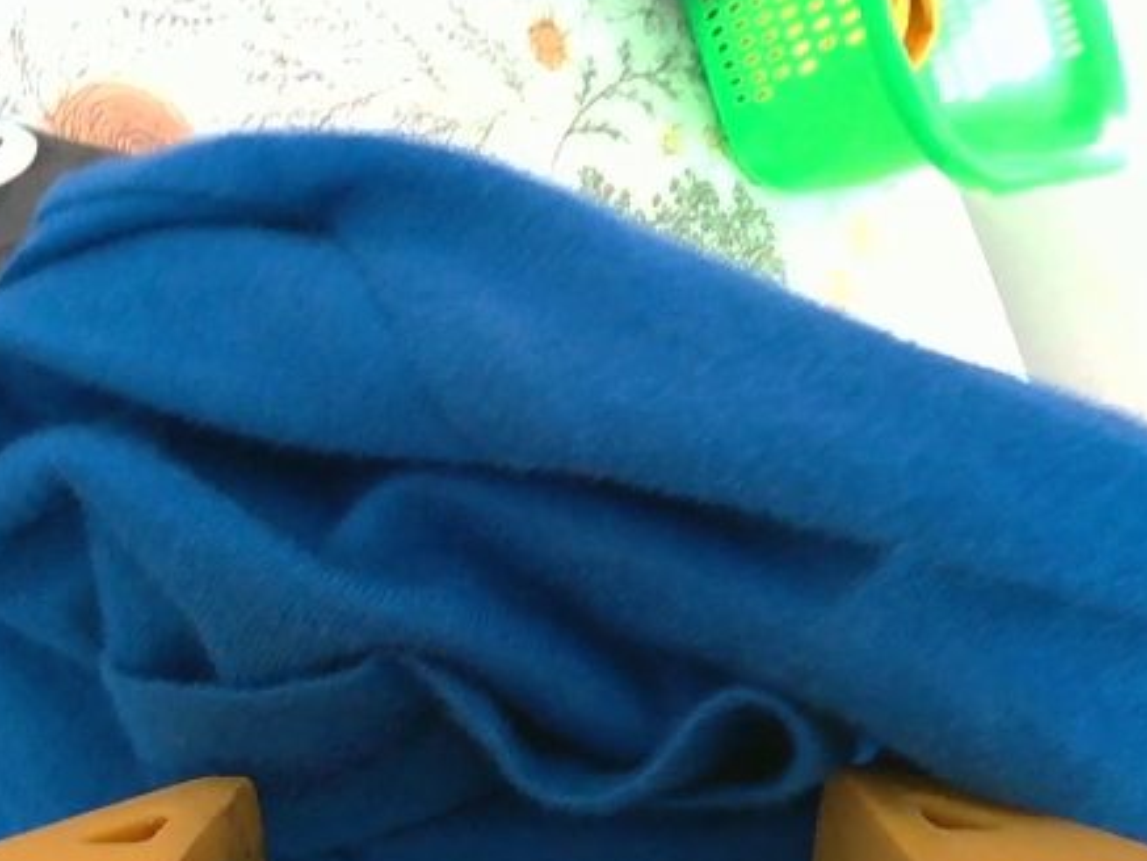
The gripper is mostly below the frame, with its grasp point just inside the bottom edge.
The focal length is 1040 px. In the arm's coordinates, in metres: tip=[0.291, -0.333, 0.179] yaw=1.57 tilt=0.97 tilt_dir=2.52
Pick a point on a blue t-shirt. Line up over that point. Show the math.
Blue t-shirt: pixel (358, 476)
Going straight down, the gripper lands at: (539, 823)
Gap right in the image ≈ -0.019 m
Gap up in the image ≈ 0.030 m
Image right, in the arm's axes = (cos(yaw), sin(yaw)) = (cos(1.57), sin(1.57)) = (0.001, 1.000)
Image up, in the arm's axes = (-sin(yaw), cos(yaw)) = (-1.000, 0.001)
Move = gap right · image right + gap up · image up = -0.019 · (0.001, 1.000) + 0.030 · (-1.000, 0.001) = (-0.030, -0.019) m
New position = tip + move = (0.291, -0.333) + (-0.030, -0.019) = (0.261, -0.352) m
Distance to move = √((-0.030)² + (-0.019)²) = 0.036 m
Lined up to begin with (within 0.02 m)? 0.036 ≥ 0.02, so no
